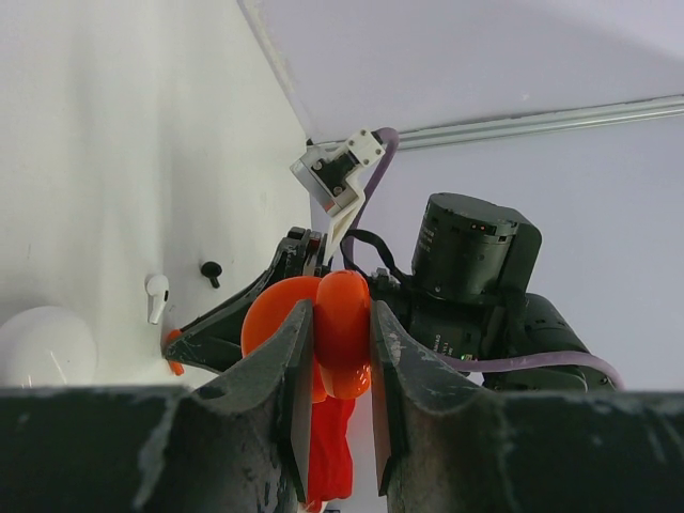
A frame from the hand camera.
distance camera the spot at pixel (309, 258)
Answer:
Around 269mm.
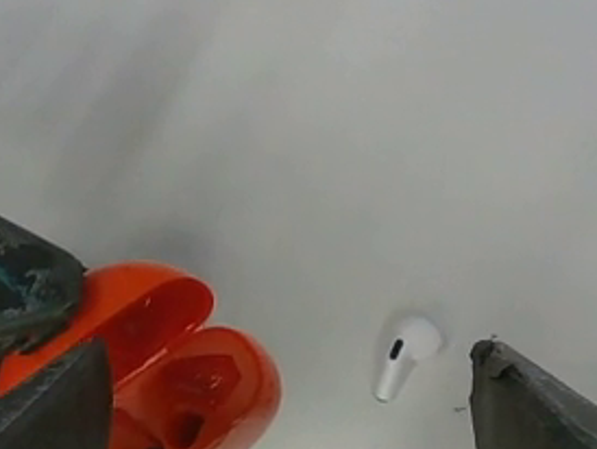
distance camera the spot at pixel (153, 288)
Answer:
Around 153mm.
